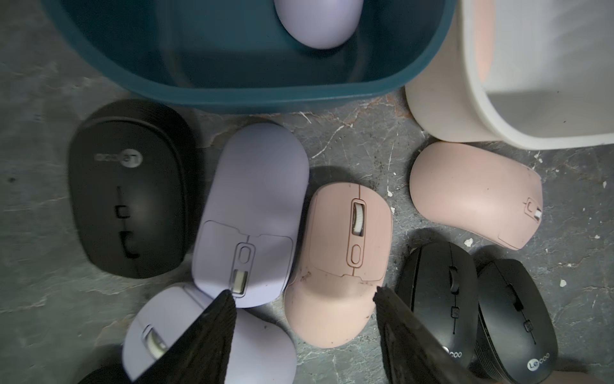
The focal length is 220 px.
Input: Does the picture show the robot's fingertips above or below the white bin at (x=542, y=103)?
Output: Below.
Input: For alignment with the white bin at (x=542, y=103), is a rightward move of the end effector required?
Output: Yes.
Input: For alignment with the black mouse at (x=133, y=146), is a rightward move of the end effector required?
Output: No.
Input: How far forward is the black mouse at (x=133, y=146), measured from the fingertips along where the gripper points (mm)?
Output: Roughly 44 millimeters.
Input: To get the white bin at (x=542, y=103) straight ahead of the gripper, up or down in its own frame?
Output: Up.
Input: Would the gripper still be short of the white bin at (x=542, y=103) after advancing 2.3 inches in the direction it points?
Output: Yes.
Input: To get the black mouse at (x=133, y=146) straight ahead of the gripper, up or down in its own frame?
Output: Up.
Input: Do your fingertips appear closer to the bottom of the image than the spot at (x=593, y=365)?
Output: No.
